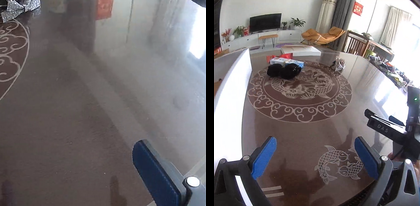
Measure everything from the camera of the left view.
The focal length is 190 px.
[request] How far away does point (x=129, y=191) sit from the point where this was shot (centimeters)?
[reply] 13.6 centimeters.
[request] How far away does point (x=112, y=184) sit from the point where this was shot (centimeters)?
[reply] 13.8 centimeters.
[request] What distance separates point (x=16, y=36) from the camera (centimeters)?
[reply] 24.0 centimeters.
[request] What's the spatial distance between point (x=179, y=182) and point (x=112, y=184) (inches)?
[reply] 2.8 inches.
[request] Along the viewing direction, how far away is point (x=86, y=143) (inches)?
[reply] 6.2 inches.
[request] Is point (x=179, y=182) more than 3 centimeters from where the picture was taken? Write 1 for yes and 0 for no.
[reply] 1
